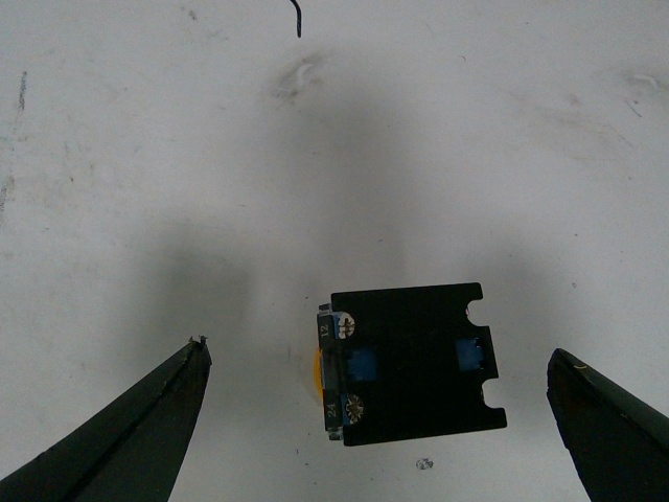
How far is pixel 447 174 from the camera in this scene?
18.2 centimetres

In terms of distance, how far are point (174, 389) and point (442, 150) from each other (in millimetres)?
150

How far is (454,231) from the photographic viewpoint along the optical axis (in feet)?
0.57

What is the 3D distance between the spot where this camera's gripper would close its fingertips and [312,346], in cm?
5.6

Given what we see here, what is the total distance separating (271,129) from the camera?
0.18 meters

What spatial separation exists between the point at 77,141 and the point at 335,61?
118mm

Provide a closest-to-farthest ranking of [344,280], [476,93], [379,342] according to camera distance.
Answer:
[379,342] → [344,280] → [476,93]

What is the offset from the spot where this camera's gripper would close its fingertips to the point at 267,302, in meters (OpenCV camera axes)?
(-0.035, -0.004, 0.057)

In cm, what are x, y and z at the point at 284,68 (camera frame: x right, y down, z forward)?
(-2.3, -8.7, 19.2)

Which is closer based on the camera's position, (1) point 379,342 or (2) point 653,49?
(1) point 379,342

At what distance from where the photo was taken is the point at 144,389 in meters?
0.08

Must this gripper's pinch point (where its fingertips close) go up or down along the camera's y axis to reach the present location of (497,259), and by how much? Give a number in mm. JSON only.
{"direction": "up", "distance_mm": 20}

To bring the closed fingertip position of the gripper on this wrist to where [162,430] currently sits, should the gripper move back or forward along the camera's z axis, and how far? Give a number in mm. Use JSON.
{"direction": "back", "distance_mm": 23}

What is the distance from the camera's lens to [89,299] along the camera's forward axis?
0.15 metres

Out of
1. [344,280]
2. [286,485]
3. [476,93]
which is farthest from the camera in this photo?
[476,93]

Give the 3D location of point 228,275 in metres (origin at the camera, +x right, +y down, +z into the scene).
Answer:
(-0.041, 0.007, 0.161)

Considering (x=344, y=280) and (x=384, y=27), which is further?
(x=384, y=27)

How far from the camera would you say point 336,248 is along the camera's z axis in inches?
6.60

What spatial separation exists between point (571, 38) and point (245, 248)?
0.644 feet

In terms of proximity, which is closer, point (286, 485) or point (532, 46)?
point (286, 485)

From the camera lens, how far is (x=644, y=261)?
0.580ft

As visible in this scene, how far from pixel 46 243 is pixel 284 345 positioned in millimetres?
101

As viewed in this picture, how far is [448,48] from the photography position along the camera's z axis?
0.20 metres

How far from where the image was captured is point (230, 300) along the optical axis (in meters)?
0.16

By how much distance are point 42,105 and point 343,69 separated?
0.13 meters

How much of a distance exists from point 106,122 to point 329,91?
98 millimetres

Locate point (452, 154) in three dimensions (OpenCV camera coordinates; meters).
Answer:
(0.052, -0.046, 0.185)
